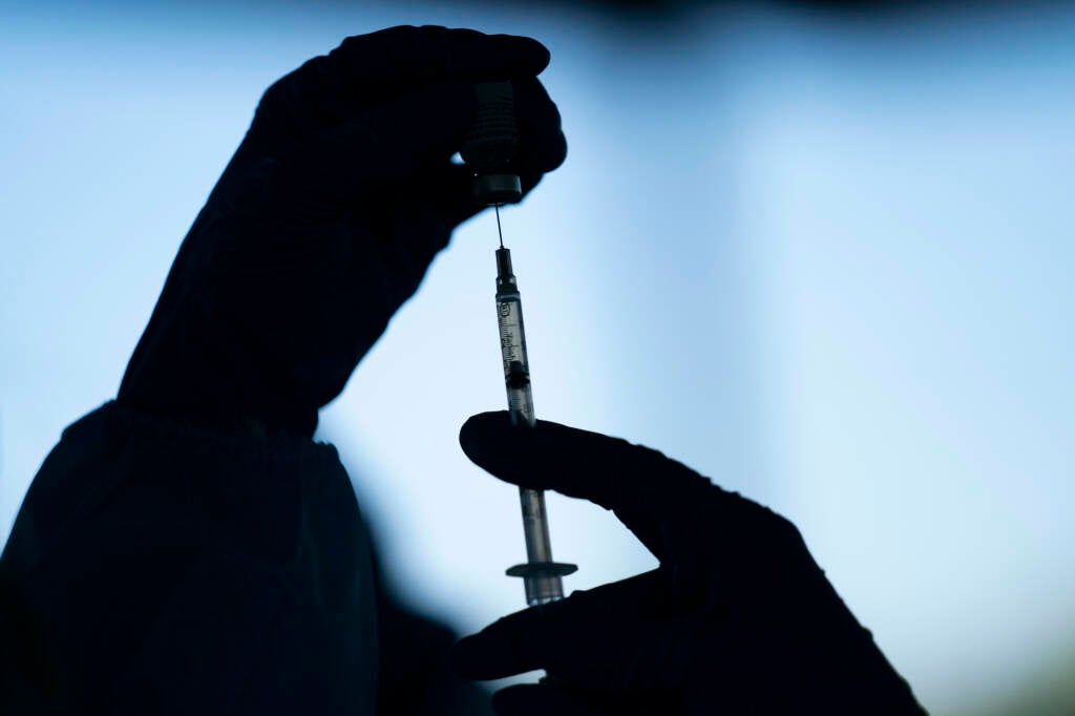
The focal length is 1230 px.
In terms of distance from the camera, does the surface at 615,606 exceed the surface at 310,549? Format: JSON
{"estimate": false}
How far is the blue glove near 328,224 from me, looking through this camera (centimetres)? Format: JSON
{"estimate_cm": 34}
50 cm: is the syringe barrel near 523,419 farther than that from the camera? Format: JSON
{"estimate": false}
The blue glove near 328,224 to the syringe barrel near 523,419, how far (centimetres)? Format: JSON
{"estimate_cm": 8}
